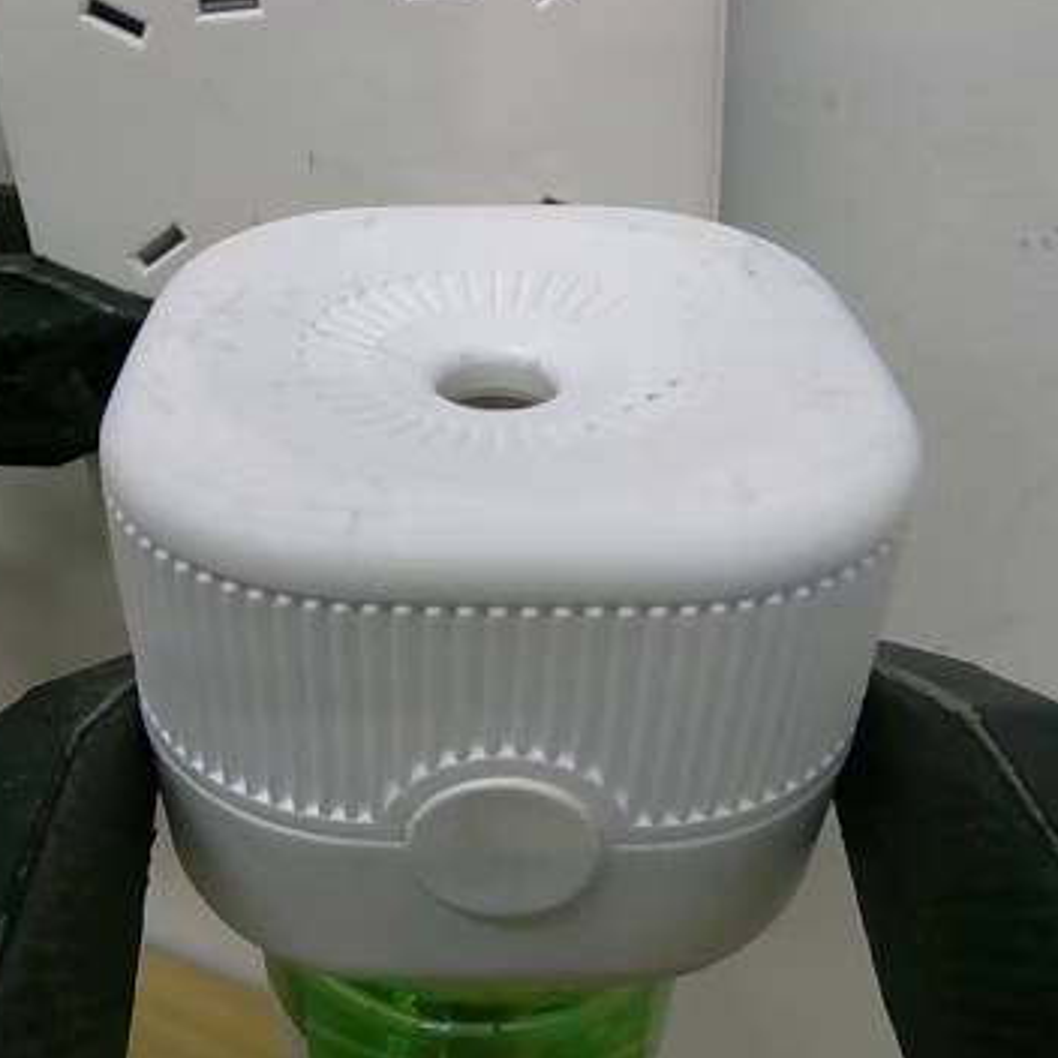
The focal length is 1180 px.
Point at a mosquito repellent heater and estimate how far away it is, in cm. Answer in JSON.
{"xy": [500, 542], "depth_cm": 7.0}
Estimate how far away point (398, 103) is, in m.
0.143
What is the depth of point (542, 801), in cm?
7.6
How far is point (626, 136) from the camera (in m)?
0.147
